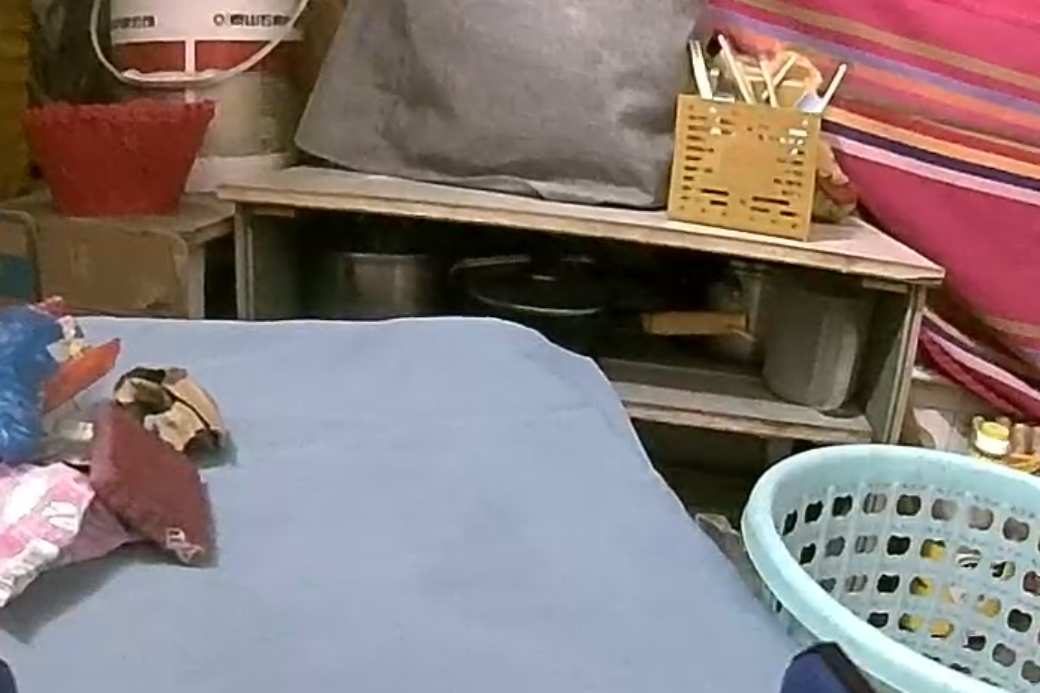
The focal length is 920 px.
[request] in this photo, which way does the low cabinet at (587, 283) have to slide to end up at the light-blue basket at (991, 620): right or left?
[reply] right
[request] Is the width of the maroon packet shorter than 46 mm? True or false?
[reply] false
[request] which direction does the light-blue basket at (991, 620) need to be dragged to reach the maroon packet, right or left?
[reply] left
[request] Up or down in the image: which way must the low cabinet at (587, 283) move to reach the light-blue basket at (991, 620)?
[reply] down
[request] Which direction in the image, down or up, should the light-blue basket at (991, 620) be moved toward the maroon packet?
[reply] up
